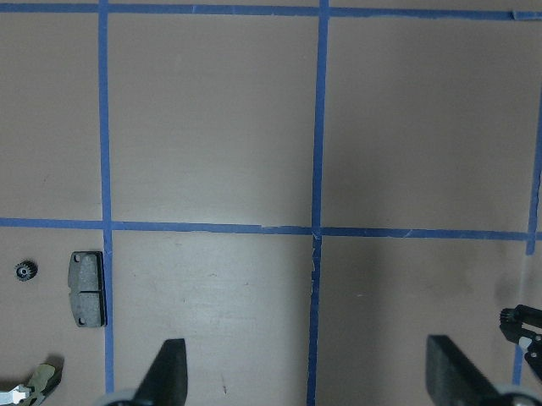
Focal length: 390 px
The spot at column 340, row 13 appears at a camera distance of 42 cm.
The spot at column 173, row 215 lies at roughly 45 cm from the camera.
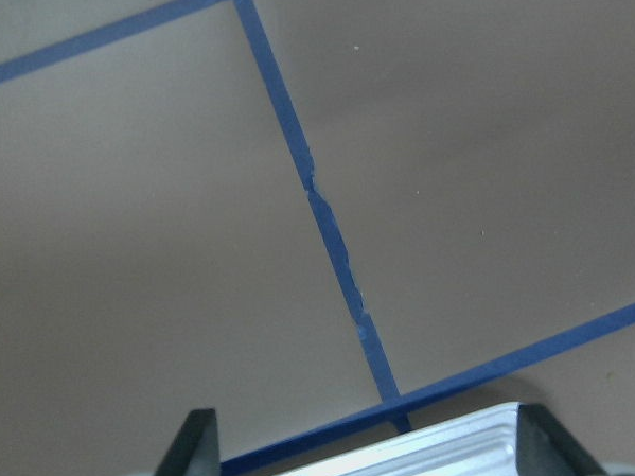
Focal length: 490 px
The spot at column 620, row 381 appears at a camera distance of 25 cm.
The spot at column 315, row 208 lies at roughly 26 cm from the camera.
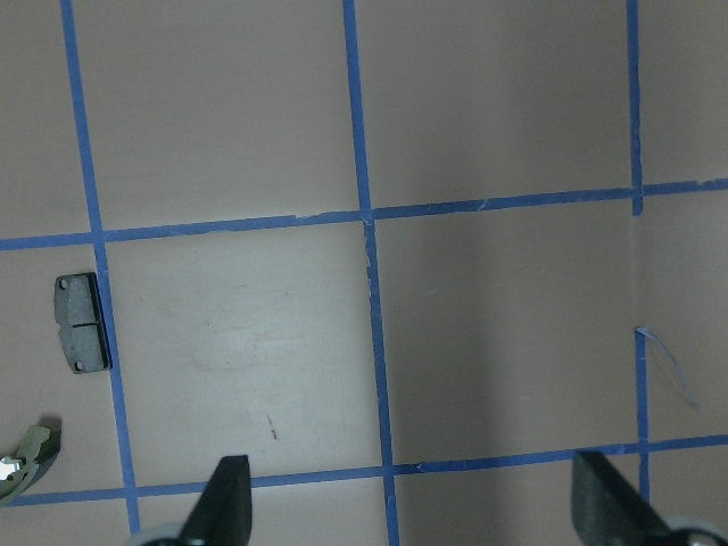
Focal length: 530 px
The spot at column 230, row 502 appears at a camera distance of 12 cm.
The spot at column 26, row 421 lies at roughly 48 cm from the camera.
